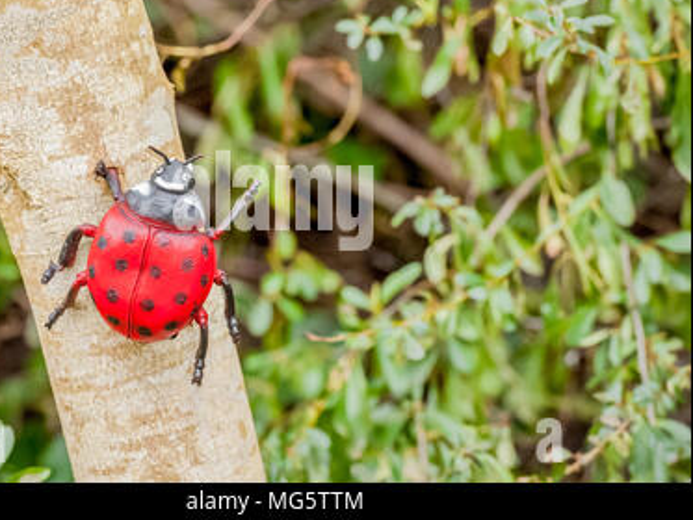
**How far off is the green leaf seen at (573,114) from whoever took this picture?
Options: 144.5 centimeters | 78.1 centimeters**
78.1 centimeters

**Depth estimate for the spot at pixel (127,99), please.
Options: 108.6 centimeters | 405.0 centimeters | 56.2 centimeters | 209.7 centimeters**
56.2 centimeters

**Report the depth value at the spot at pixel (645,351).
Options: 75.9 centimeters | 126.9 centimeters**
75.9 centimeters

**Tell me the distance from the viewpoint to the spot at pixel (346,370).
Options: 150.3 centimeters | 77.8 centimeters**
77.8 centimeters

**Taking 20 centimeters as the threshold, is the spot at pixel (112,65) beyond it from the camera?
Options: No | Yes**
Yes

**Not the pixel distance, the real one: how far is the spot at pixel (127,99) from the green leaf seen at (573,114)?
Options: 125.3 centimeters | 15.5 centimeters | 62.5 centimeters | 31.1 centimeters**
31.1 centimeters

